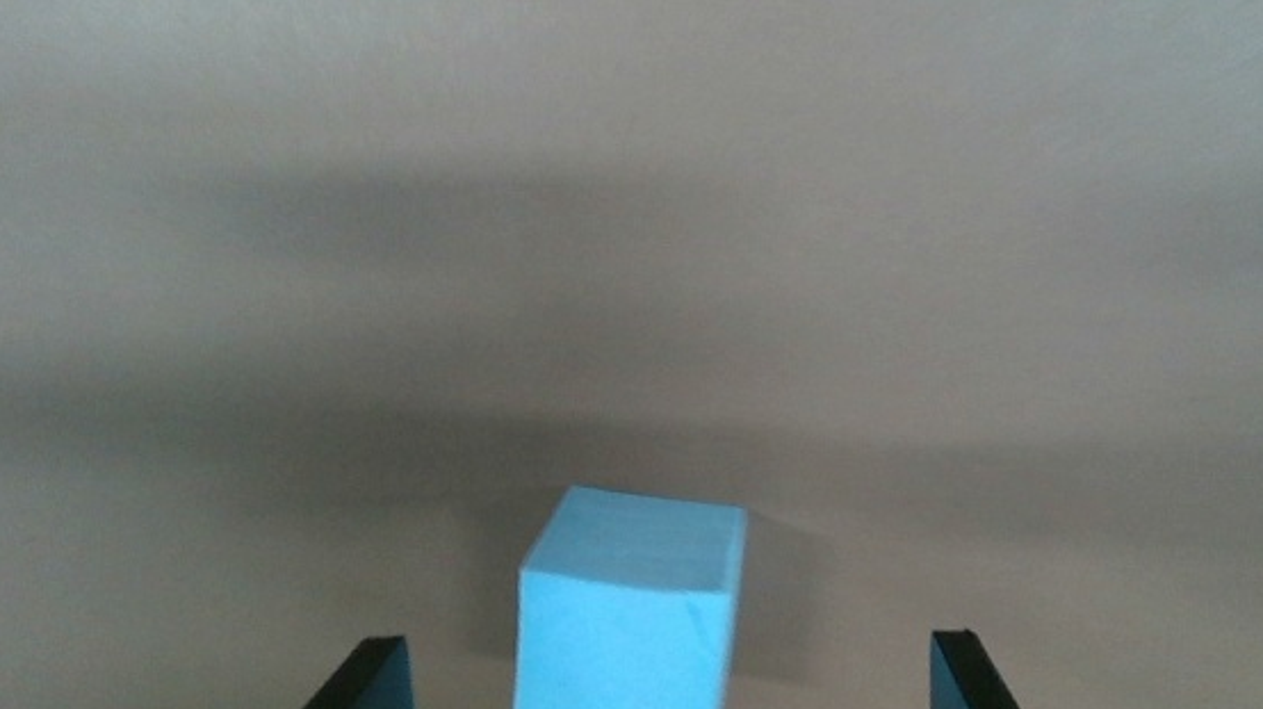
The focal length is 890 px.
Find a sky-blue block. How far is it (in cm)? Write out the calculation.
Position in the image: (630, 577)
Edges: (520, 612), (730, 639)
Span in pixels = sqrt((730 - 520)^2 + (639 - 612)^2) = 212 px
Physical span: about 5.8 cm
Distance from the camera = focal length * physical span / span in pixels = 890 * 5.8 / 212 = 24.3 cm
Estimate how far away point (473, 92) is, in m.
0.275
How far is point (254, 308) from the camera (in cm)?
30.1
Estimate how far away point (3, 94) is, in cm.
28.8
